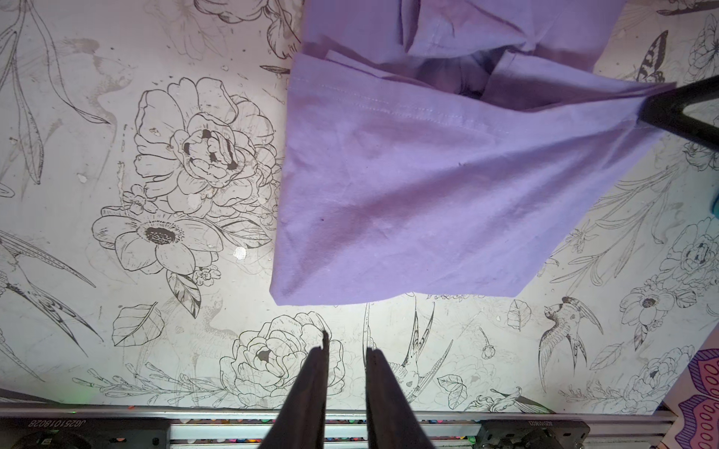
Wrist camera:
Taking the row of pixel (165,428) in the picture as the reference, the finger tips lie above it.
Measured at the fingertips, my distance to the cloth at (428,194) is 14 cm.
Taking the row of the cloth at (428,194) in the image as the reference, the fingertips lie below it.
